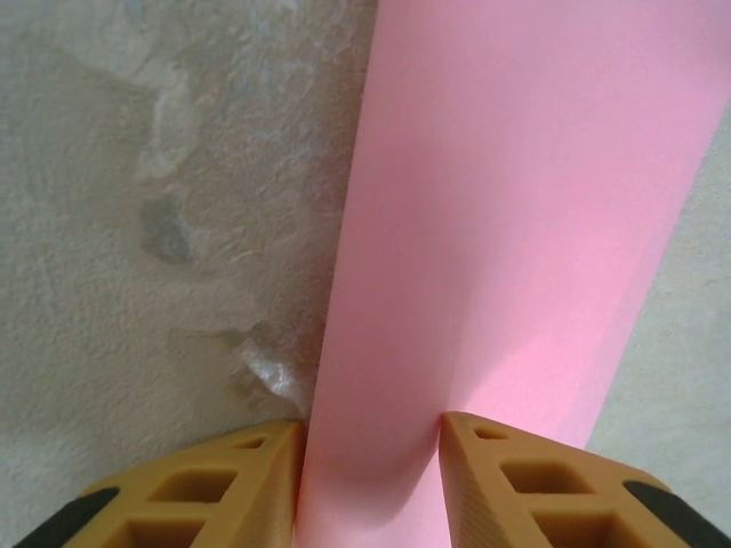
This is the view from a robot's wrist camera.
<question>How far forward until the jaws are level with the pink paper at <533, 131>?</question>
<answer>1.8 centimetres.</answer>
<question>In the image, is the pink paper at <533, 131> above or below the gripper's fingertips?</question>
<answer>Above.</answer>
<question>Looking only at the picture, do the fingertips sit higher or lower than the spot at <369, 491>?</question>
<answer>Higher.</answer>
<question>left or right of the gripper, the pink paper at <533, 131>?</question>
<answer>Right.</answer>
